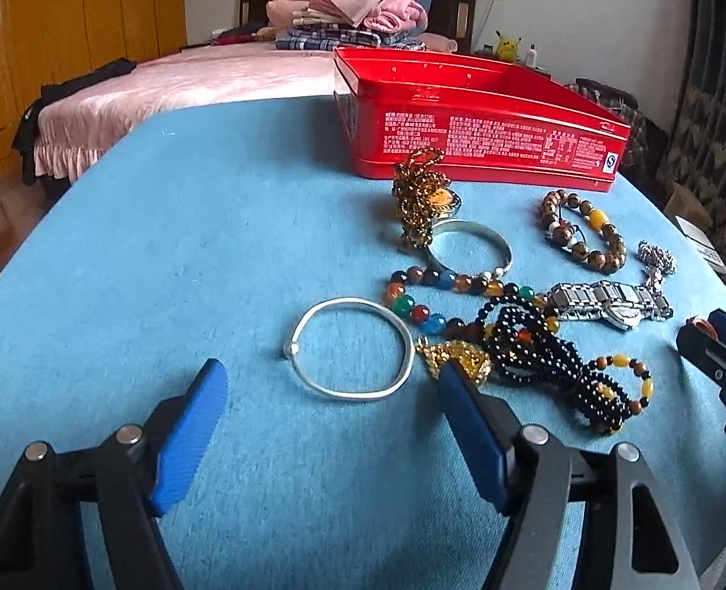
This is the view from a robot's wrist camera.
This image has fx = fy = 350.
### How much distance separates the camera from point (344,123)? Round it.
28 cm

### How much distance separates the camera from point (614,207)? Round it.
24 cm

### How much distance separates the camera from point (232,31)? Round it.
193 cm

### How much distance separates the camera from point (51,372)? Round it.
11 cm

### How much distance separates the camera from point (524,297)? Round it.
15 cm

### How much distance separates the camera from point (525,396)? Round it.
12 cm

